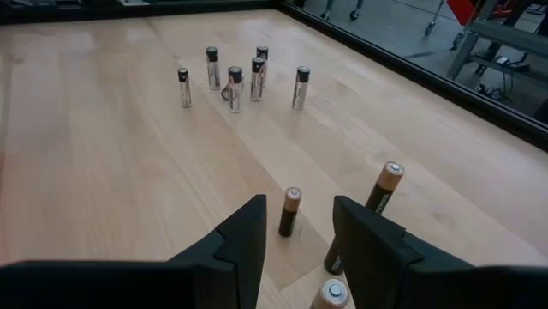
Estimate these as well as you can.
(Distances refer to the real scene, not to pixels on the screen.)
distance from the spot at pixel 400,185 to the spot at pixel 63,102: 0.340m.
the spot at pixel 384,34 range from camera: 3.000m.
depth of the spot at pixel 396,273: 0.062m.
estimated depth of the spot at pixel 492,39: 2.013m.
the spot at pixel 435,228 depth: 0.212m.
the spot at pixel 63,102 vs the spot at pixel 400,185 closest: The spot at pixel 400,185.
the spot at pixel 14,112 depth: 0.266m.
